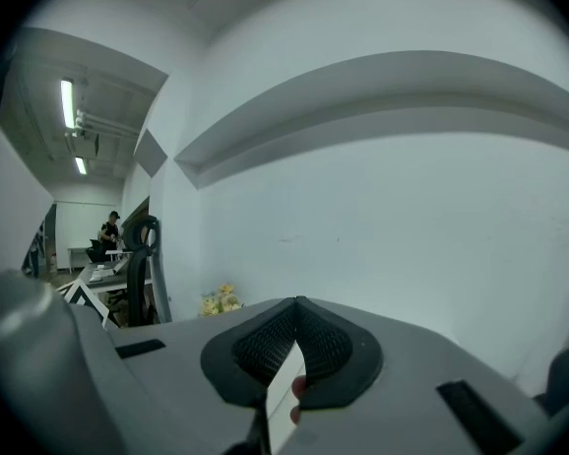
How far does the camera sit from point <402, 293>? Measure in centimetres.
Around 30.3 centimetres.
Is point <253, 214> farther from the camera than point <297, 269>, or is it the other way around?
Point <253, 214>.
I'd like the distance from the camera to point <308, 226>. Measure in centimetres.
Around 44.2 centimetres.
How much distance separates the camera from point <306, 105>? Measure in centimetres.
Around 39.9 centimetres.
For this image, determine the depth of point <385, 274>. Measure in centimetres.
Around 32.9 centimetres.
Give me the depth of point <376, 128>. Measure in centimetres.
Around 33.2 centimetres.
